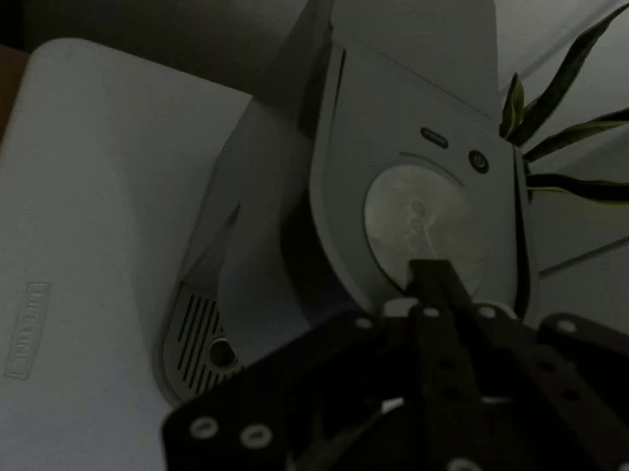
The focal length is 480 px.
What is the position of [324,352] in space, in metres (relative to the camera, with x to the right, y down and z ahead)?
(0.002, 0.026, 0.107)

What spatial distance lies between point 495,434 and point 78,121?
0.494m

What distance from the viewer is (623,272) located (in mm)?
909

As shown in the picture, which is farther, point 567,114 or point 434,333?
point 567,114

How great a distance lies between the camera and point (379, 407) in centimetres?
12.3

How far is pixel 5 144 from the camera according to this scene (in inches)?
17.41

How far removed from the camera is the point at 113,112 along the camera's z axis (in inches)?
19.69

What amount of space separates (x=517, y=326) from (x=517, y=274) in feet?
0.339

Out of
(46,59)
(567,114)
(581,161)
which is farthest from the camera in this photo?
(581,161)

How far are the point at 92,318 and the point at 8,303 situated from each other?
6.0 centimetres

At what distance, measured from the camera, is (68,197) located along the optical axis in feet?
1.466

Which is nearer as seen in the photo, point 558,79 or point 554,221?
point 558,79

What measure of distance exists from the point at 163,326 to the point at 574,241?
82.9cm

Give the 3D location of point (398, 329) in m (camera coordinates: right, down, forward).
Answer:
(0.022, 0.025, 0.126)

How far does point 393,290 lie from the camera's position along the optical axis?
0.177m

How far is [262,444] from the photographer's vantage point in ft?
0.286

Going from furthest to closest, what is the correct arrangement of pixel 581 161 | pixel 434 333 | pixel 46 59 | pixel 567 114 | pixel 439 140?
pixel 581 161, pixel 567 114, pixel 46 59, pixel 439 140, pixel 434 333

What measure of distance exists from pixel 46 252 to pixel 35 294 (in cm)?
3.7

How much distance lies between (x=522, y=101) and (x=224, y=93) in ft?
1.106

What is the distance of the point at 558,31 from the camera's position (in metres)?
0.755

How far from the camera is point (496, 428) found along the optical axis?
3.37 inches

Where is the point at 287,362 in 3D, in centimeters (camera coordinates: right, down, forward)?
(-0.6, 2.7, 10.4)

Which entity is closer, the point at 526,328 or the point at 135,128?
the point at 526,328
